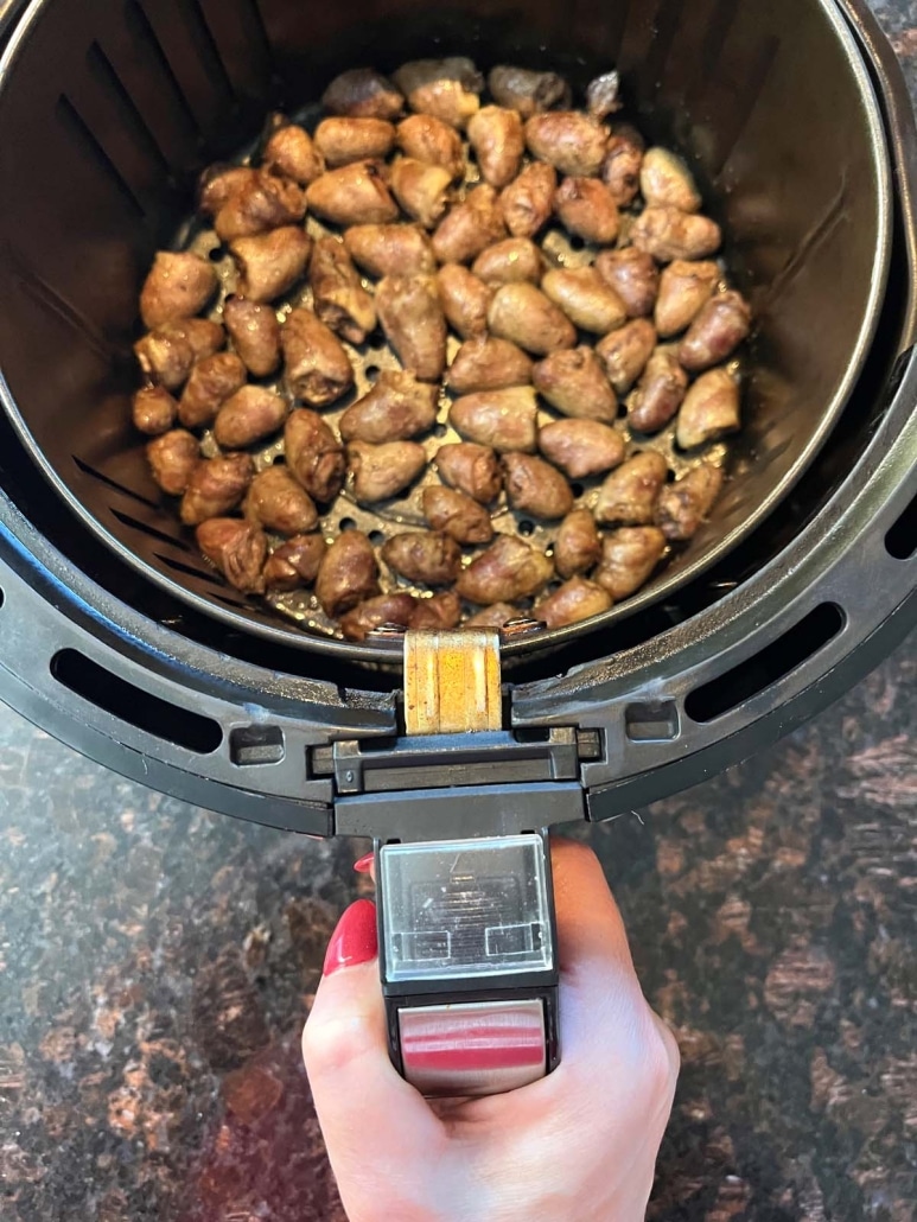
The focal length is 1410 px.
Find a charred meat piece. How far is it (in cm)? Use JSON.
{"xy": [341, 292], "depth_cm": 42.9}
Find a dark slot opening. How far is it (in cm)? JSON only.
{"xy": [134, 704], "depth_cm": 32.5}
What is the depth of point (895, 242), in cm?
34.6
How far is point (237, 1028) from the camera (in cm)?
40.7
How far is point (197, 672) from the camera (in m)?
0.31
